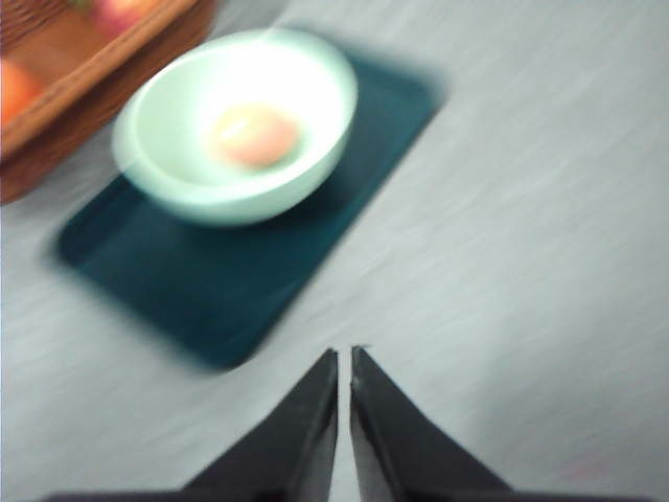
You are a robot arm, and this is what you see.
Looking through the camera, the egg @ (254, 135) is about 12 inches away.
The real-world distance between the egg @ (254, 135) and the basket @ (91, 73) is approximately 5 inches.
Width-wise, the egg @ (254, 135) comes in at 2 inches.
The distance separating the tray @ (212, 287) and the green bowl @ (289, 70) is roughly 6 inches.
